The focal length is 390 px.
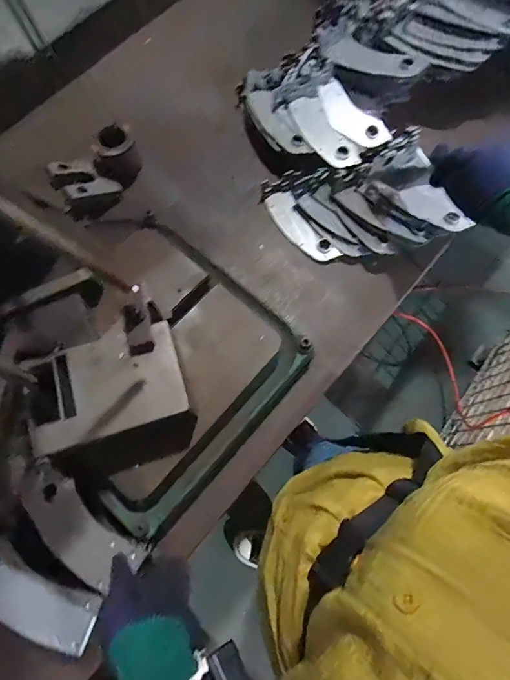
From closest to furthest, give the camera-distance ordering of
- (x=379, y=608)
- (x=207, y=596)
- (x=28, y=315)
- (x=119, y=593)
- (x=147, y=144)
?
1. (x=379, y=608)
2. (x=119, y=593)
3. (x=28, y=315)
4. (x=147, y=144)
5. (x=207, y=596)

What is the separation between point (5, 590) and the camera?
17.62 inches

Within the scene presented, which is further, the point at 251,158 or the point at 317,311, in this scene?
the point at 251,158

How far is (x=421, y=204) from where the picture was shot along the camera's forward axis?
0.651 metres

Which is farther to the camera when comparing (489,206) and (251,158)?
(251,158)

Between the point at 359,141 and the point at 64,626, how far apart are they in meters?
0.839

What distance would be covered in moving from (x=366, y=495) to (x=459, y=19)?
2.667 feet

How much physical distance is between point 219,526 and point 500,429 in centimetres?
80.8

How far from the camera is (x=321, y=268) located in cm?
67.3

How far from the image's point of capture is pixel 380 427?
1301mm

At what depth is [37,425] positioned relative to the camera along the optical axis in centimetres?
44.9

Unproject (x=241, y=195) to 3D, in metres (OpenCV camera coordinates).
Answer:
(-0.025, -0.269, 0.727)

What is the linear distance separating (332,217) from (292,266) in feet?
0.362

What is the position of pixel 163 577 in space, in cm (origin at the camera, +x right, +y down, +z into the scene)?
(-12.1, 31.1, 51.1)

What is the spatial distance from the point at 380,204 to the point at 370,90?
0.250m

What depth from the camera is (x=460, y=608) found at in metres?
0.181

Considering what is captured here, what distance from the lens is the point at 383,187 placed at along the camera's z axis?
657 mm

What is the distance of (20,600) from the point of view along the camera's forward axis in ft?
1.476

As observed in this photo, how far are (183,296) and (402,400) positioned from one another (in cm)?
101.9

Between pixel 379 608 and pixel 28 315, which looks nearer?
pixel 379 608

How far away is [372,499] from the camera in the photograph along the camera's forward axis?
0.347 meters

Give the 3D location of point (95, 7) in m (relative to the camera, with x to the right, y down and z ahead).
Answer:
(-0.507, -1.056, 1.235)

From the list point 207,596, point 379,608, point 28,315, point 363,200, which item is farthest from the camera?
point 207,596
